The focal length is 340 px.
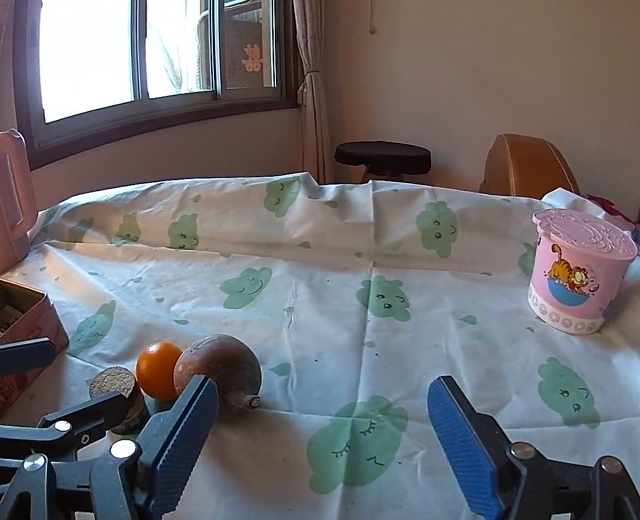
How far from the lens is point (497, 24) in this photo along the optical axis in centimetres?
162.9

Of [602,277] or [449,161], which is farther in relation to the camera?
[449,161]

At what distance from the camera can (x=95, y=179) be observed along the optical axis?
3.686ft

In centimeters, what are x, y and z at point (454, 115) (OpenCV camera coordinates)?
(91.3, -100.9, 206.8)

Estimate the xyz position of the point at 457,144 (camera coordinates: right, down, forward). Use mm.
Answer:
(947, -818, 2138)

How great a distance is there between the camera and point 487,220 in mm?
336

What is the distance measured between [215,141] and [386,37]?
144.9 centimetres

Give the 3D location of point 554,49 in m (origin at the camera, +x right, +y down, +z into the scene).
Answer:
(1.517, -1.427, 1.513)

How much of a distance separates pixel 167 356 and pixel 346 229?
0.723 feet

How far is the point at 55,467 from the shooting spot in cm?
5.7

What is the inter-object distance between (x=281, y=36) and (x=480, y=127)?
1477mm

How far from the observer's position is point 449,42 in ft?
6.081

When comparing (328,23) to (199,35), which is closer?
(199,35)

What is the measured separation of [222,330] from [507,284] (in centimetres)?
26.9

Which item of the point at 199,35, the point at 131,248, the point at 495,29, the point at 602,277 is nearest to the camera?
the point at 602,277

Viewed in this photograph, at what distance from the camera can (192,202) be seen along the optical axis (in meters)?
0.398

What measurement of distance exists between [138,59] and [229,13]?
2.596 feet

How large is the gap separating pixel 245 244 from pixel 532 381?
1.002ft

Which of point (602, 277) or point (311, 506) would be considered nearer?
point (311, 506)

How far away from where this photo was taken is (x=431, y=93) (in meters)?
2.075

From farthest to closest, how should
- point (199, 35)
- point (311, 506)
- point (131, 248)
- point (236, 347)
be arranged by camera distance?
1. point (199, 35)
2. point (131, 248)
3. point (236, 347)
4. point (311, 506)

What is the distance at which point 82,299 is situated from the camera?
0.287 m

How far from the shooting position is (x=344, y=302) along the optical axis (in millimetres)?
278
